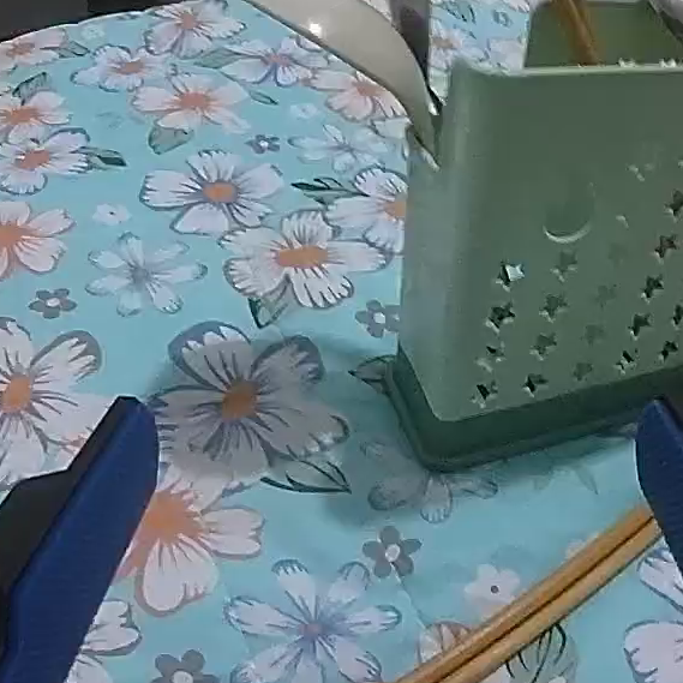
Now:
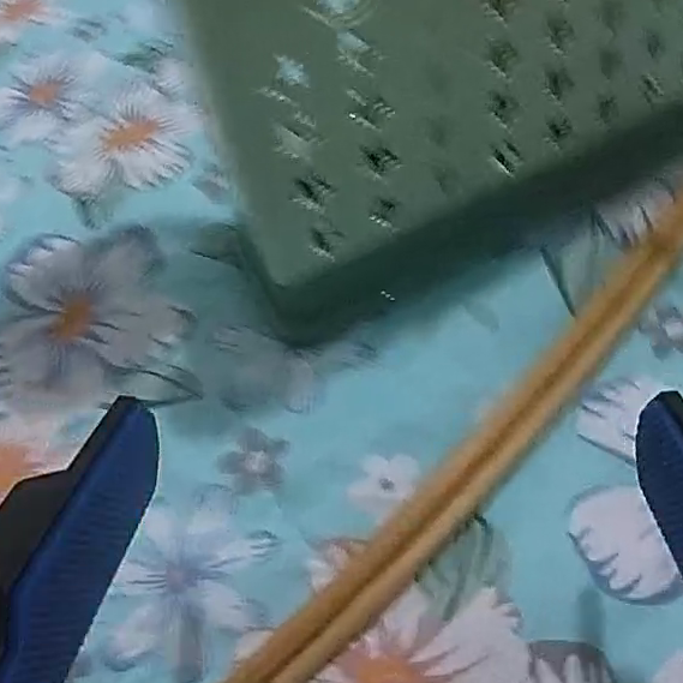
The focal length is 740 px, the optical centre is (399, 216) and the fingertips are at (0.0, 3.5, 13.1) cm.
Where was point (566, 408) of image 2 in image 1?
[635, 559]
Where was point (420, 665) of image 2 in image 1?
out of view
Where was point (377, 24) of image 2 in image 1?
[581, 249]
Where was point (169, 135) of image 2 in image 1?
[339, 267]
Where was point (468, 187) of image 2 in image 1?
[593, 378]
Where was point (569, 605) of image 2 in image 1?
out of view
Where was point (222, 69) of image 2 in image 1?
[470, 256]
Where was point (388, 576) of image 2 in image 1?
[483, 658]
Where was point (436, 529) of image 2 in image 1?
[525, 629]
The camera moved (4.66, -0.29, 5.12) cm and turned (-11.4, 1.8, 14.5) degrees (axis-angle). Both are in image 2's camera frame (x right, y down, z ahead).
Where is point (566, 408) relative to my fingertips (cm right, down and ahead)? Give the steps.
In image 1: (635, 559)
Lens distortion: too large to triangulate
Depth ≈ 17.8 cm
Right of the camera ≈ 4.2 cm
Down from the camera ≈ 4.8 cm
Offset = (right, down, depth) - fingertips = (4.2, 4.8, 17.8) - (0.0, 3.5, 13.1) = (4.2, 1.3, 4.7) cm
Between the fingers? no
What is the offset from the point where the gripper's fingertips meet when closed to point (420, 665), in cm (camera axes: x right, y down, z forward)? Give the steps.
In image 1: out of view, so can't triangulate
Depth ≈ 13.8 cm
Right of the camera ≈ 0.5 cm
Down from the camera ≈ 9.7 cm
Offset = (right, down, depth) - fingertips = (0.5, 9.7, 13.8) - (0.0, 3.5, 13.1) = (0.5, 6.2, 0.7) cm
Between the fingers? no
